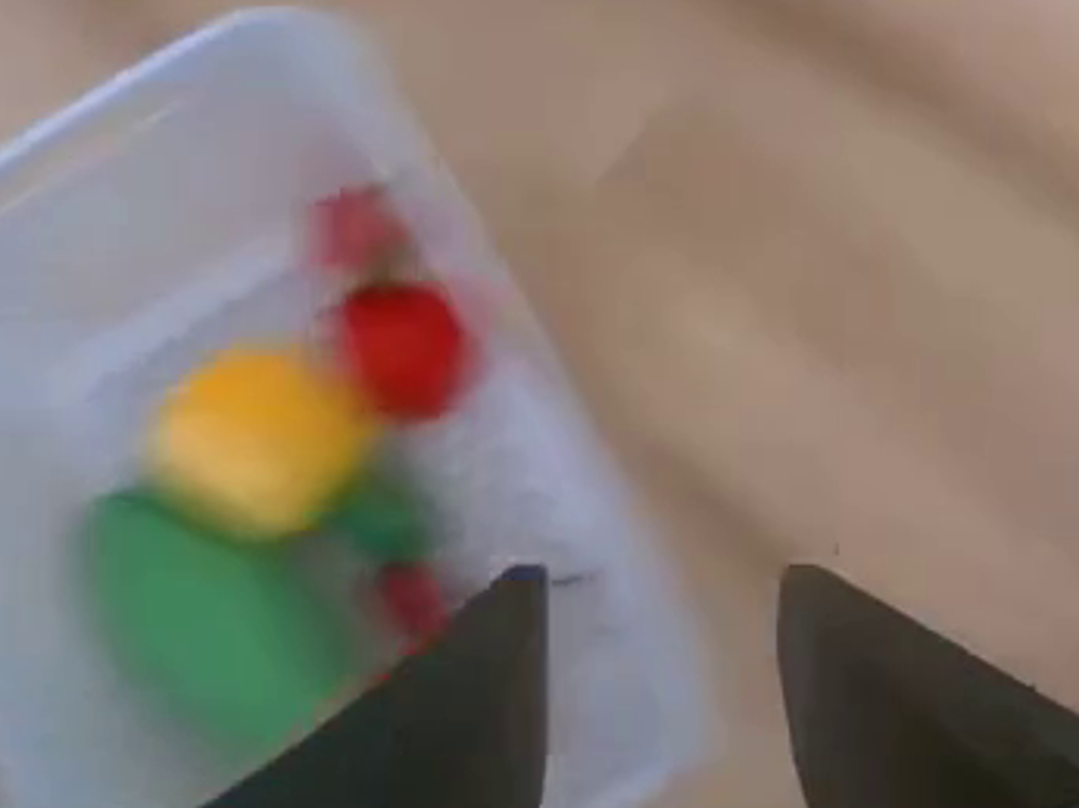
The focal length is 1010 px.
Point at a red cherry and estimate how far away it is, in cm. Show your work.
Position in the image: (406, 341)
Opposite edges: (405, 285), (405, 419)
Size in pixels = 419 − 285 = 134 px
Real size ≈ 4.0 cm
Depth = focal length × real size / size in pixels = 1010 × 4.0 / 134 = 30.1 cm
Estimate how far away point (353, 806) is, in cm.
5.8
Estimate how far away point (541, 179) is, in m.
0.310
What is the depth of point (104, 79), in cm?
32.6
